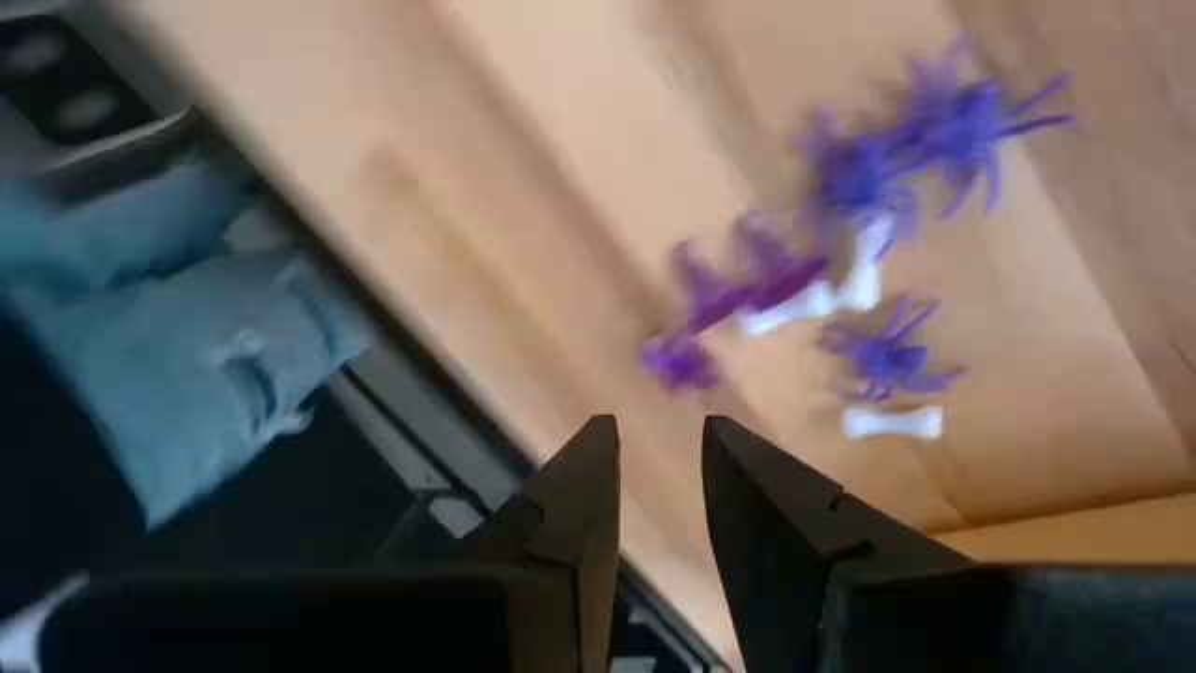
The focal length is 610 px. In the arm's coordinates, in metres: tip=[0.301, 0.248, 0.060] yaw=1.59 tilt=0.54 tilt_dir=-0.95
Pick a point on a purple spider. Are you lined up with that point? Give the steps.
Purple spider: at (886, 361)
Where the gripper would land: (756, 280)
Gap right in the picture ≈ 0.036 m
Gap up in the picture ≈ -0.016 m
Picture right, in the arm's axes = (cos(yaw), sin(yaw)) = (cos(1.59), sin(1.59)) = (-0.019, 1.000)
Picture up, in the arm's axes = (-sin(yaw), cos(yaw)) = (-1.000, -0.019)
Move = gap right × picture right + gap up × picture up = 0.036 × (-0.019, 1.000) + (-0.016) × (-1.000, -0.019) = (0.015, 0.036) m
New position = tip + move = (0.301, 0.248) + (0.015, 0.036) = (0.316, 0.284) m
Length of the move = √(0.015² + 0.036²) = 0.039 m
Lined up (within 0.02 m)? 0.039 ≥ 0.02, so no
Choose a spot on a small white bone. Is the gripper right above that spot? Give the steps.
Small white bone: at (856, 298)
Where the gripper would land: (756, 280)
Gap right in the picture ≈ 0.024 m
Gap up in the picture ≈ 0.001 m
Picture right, in the arm's axes = (cos(yaw), sin(yaw)) = (cos(1.59), sin(1.59)) = (-0.019, 1.000)
Picture up, in the arm's axes = (-sin(yaw), cos(yaw)) = (-1.000, -0.019)
Move = gap right × picture right + gap up × picture up = 0.024 × (-0.019, 1.000) + 0.001 × (-1.000, -0.019) = (-0.001, 0.024) m
New position = tip + move = (0.301, 0.248) + (-0.001, 0.024) = (0.300, 0.272) m
Length of the move = √((-0.001)² + 0.024²) = 0.024 m
Lined up (within 0.02 m)? 0.024 ≥ 0.02, so no
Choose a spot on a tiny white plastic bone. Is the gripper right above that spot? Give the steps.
Tiny white plastic bone: at (866, 421)
Where the gripper would land: (756, 280)
Gap right in the picture ≈ 0.035 m
Gap up in the picture ≈ -0.035 m
Picture right, in the arm's axes = (cos(yaw), sin(yaw)) = (cos(1.59), sin(1.59)) = (-0.019, 1.000)
Picture up, in the arm's axes = (-sin(yaw), cos(yaw)) = (-1.000, -0.019)
Move = gap right × picture right + gap up × picture up = 0.035 × (-0.019, 1.000) + (-0.035) × (-1.000, -0.019) = (0.034, 0.036) m
New position = tip + move = (0.301, 0.248) + (0.034, 0.036) = (0.335, 0.284) m
Length of the move = √(0.034² + 0.036²) = 0.050 m
Lined up (within 0.02 m)? 0.050 ≥ 0.02, so no
